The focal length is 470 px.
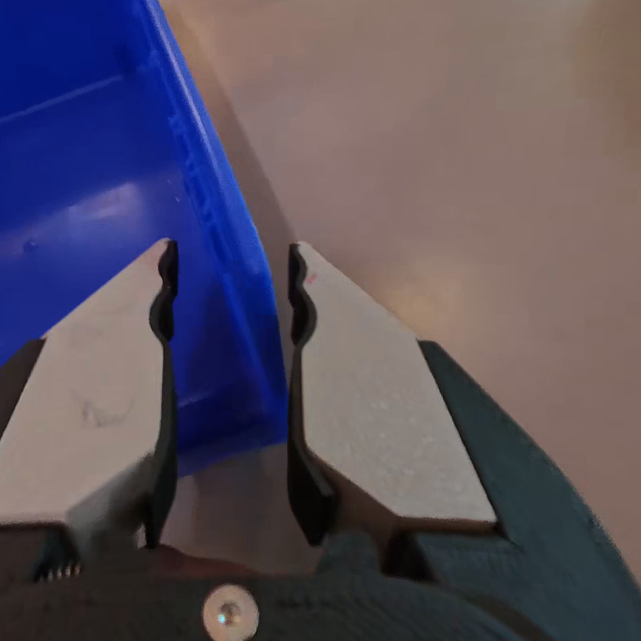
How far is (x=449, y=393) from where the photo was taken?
0.292 feet

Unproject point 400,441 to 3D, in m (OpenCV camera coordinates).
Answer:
(0.011, 0.018, 0.078)

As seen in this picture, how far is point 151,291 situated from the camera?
0.332 feet

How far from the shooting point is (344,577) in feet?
0.186

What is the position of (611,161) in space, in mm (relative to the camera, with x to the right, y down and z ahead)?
(129, -75, 242)

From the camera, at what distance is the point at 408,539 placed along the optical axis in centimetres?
6.7

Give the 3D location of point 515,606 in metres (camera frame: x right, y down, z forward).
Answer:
(0.021, 0.033, 0.062)

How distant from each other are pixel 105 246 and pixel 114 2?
0.528ft

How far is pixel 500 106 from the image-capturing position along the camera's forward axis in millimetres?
264

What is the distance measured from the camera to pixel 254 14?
32.5 centimetres

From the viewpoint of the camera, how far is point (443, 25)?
0.301 meters

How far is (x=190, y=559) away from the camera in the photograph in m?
0.165

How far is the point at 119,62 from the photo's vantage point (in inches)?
11.34
